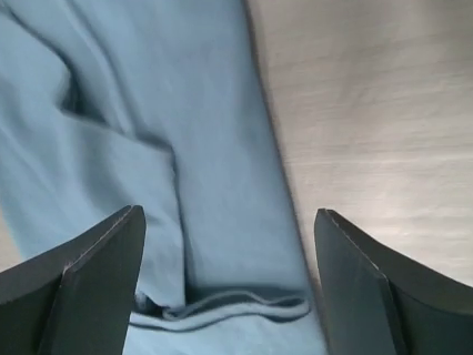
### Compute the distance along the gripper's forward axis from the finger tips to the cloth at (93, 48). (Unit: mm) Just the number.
141

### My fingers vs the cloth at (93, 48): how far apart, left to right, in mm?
84 to the left

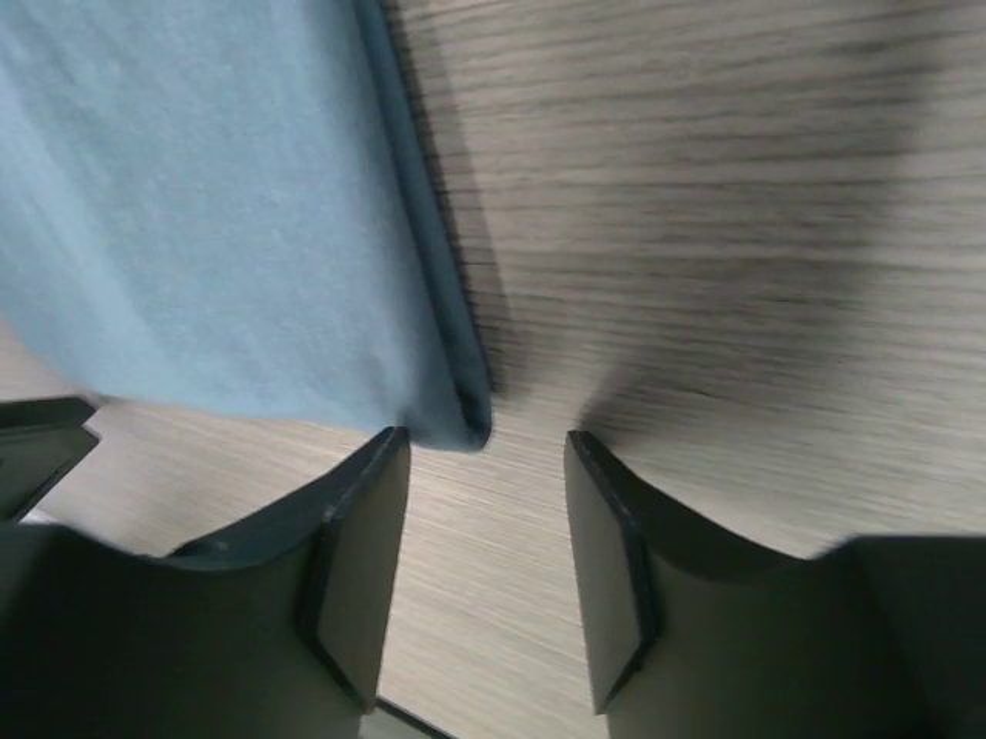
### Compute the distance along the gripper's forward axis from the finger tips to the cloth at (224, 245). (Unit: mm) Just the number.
49

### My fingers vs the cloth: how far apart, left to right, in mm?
72 to the left

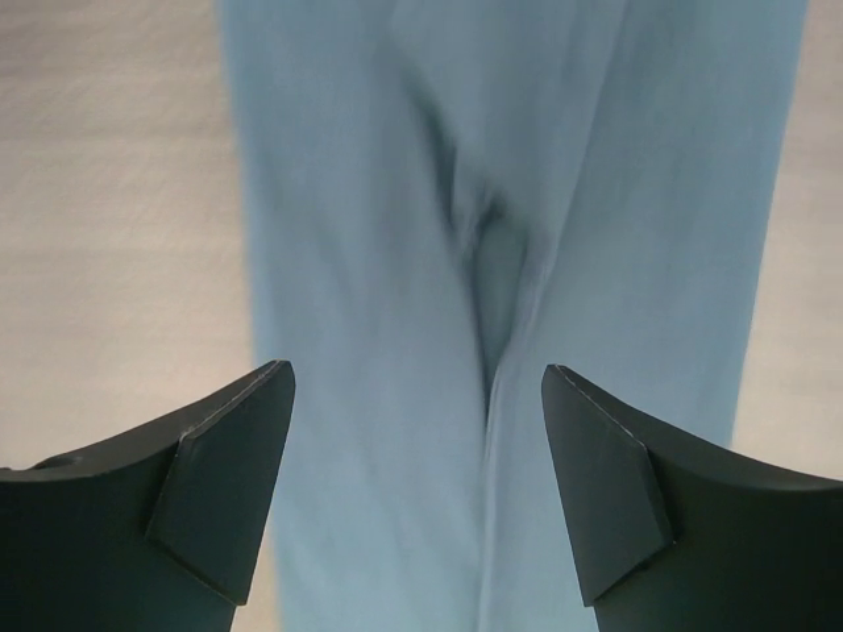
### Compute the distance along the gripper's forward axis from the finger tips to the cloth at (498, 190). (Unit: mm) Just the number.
104

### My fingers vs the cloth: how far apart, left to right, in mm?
35 to the right

